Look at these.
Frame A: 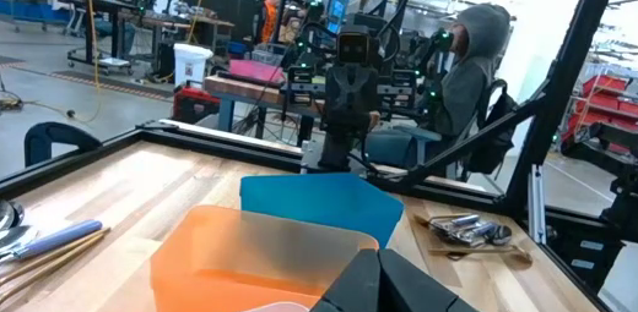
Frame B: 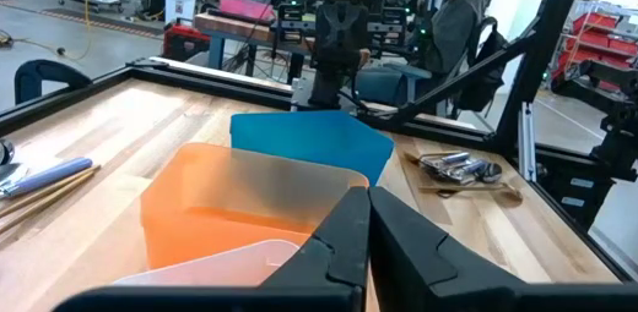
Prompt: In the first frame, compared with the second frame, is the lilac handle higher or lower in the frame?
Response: Lower.

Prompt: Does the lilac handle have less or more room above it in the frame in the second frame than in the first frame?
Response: Less.

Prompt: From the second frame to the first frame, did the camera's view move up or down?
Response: Up.

